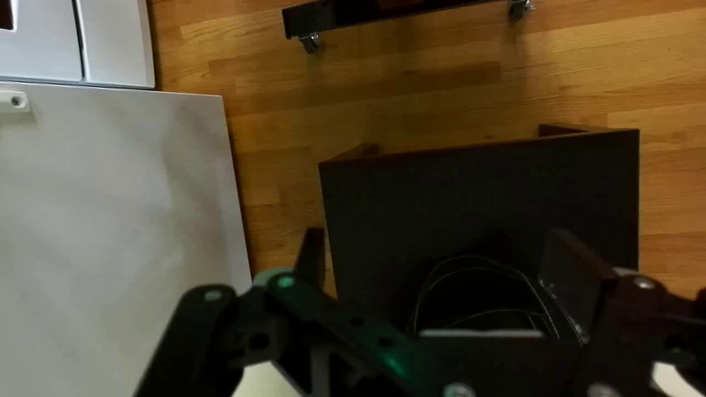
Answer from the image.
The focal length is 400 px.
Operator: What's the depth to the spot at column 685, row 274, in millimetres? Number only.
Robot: 1107
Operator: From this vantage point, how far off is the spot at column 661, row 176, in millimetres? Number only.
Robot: 1066
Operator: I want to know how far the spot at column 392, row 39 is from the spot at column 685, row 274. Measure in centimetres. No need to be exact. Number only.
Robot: 103
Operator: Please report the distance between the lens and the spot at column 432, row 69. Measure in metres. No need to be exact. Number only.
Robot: 1.12
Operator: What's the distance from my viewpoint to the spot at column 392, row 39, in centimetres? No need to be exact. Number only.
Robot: 112
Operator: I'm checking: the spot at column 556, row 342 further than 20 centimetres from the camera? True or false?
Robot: False.
